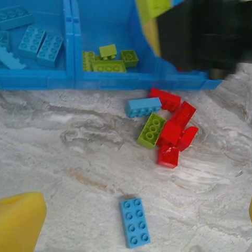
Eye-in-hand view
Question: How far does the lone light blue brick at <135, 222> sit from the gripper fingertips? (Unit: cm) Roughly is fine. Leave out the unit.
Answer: 23

